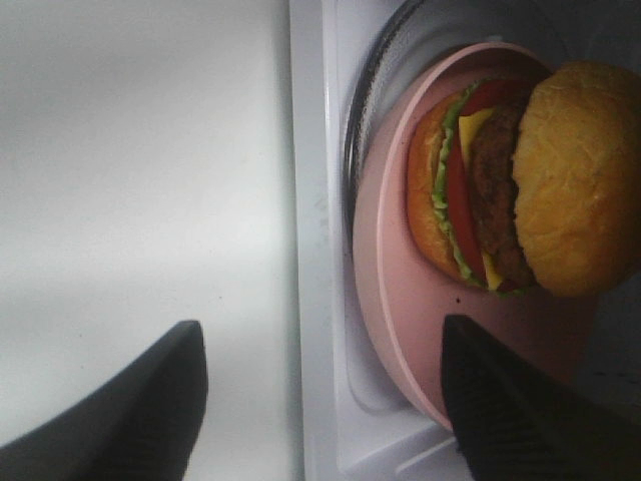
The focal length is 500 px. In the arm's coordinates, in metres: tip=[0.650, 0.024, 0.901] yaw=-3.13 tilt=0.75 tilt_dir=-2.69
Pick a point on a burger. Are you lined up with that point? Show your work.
Burger: pixel (524, 165)
Spot straight below the gripper: (118, 292)
Gap right in the image ≈ 0.111 m
Gap up in the image ≈ 0.056 m
Image right, in the arm's axes = (cos(yaw), sin(yaw)) = (cos(-3.13), sin(-3.13)) = (-1.000, -0.012)
Image up, in the arm's axes = (-sin(yaw), cos(yaw)) = (0.012, -1.000)
Move = gap right × image right + gap up × image up = 0.111 × (-1.000, -0.012) + 0.056 × (0.012, -1.000) = (-0.110, -0.057) m
Goal = tip + move = (0.650, 0.024) + (-0.110, -0.057) = (0.540, -0.033) m
Length of the move = √((-0.110)² + (-0.057)²) = 0.124 m
Lined up (within 0.02 m)? 0.124 ≥ 0.02, so no
